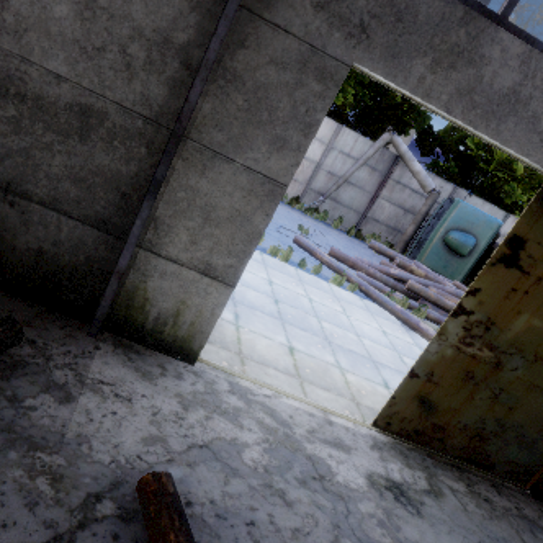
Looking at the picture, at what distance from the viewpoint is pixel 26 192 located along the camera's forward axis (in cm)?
552

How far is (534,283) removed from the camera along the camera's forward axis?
695cm

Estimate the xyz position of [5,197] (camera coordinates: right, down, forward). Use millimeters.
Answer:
(-2916, -805, 5511)

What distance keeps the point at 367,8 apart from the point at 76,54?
287 centimetres

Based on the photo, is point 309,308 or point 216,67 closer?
point 216,67

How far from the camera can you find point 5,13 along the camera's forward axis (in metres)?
4.93

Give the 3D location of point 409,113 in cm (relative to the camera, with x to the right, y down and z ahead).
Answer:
(679, -787, 2782)

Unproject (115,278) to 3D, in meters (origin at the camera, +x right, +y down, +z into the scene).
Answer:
(-1.78, 0.09, 5.74)

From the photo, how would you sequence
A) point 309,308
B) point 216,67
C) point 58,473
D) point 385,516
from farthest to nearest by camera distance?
point 309,308 > point 385,516 > point 216,67 > point 58,473

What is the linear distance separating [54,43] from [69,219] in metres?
1.77

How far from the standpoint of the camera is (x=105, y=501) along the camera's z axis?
3968 millimetres

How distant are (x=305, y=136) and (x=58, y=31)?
8.71 ft

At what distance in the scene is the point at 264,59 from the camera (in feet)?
17.7

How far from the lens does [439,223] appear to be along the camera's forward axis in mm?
20744

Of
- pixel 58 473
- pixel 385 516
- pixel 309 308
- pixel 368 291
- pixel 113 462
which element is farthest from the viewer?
pixel 368 291

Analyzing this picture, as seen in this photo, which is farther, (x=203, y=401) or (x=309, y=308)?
(x=309, y=308)

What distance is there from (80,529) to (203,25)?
462 centimetres

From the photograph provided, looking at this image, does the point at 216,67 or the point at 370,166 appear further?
the point at 370,166

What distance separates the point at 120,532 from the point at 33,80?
14.1 ft

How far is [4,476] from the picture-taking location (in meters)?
3.68

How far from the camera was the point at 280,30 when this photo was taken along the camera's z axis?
5319 millimetres

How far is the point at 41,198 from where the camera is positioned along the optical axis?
5567 millimetres

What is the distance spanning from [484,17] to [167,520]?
5535 millimetres
